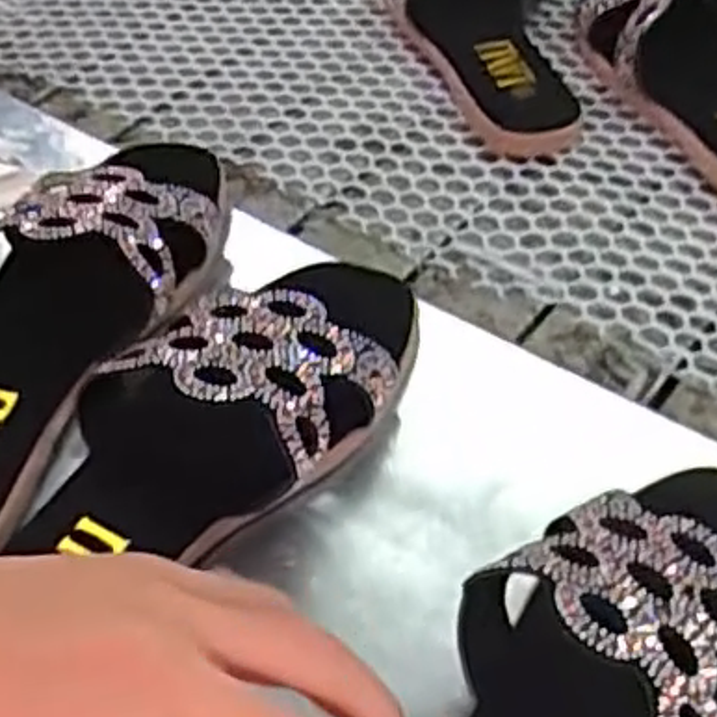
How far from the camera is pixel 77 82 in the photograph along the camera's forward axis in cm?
66.4

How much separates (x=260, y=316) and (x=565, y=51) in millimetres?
340

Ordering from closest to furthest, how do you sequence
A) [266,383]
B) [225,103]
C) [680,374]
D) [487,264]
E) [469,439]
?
[266,383] → [469,439] → [680,374] → [487,264] → [225,103]

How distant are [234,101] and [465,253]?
0.19 metres

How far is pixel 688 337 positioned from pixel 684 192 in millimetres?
105

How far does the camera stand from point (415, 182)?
0.57 metres

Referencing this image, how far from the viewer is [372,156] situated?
0.58 metres

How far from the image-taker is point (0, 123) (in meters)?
0.56

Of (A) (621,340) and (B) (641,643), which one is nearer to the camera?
(B) (641,643)

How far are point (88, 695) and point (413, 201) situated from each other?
1.163ft

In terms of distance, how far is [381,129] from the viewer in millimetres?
601

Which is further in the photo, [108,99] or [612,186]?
[108,99]

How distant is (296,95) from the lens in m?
0.63

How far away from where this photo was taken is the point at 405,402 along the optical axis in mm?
436

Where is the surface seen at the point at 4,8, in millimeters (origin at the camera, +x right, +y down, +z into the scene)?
(-236, -233, 739)

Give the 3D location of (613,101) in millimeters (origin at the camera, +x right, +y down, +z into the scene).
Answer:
(140, -141, 609)

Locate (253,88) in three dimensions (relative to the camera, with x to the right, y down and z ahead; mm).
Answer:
(-61, -157, 643)

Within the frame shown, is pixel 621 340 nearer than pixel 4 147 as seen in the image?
Yes

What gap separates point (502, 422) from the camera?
16.94 inches

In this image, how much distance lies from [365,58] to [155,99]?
0.13 metres

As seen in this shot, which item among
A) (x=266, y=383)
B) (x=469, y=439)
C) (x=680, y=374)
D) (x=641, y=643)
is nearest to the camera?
(x=641, y=643)

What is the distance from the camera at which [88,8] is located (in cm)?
73.5

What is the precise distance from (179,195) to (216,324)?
0.09m
